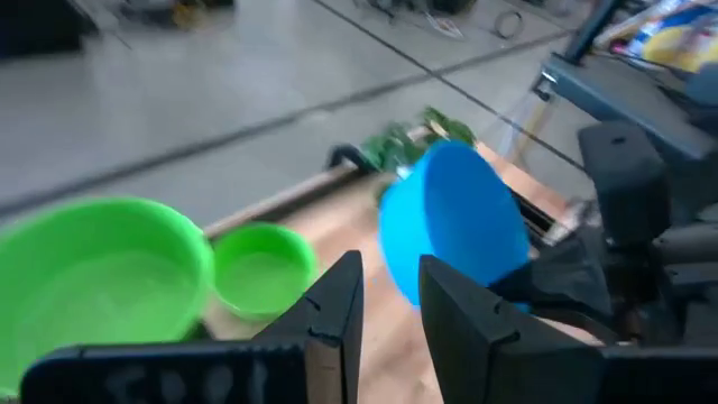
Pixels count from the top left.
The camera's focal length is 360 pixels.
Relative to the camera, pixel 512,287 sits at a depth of 23.7 cm.
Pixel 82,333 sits 21.5 cm from the camera.
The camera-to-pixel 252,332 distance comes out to 40.0 cm.
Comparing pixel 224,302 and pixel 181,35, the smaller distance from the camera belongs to pixel 224,302.
